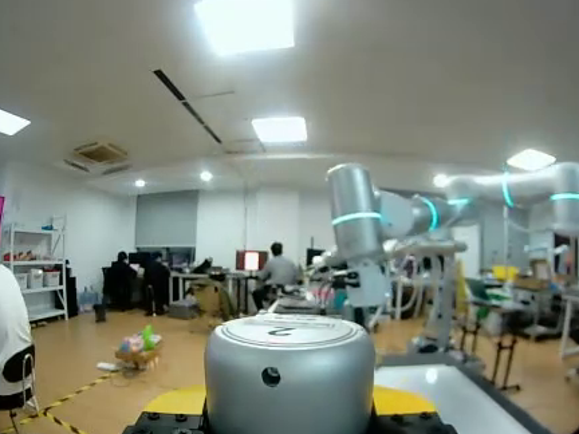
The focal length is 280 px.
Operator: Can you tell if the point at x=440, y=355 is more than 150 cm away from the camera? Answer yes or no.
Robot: No.
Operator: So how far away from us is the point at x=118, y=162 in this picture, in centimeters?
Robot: 397.9 cm.
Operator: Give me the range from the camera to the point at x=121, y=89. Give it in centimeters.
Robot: 218.3 cm.
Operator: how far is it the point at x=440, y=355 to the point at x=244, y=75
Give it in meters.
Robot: 2.493 m.
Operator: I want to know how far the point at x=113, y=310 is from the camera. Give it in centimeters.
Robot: 444.7 cm.
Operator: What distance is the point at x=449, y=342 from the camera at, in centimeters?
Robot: 196.9 cm.
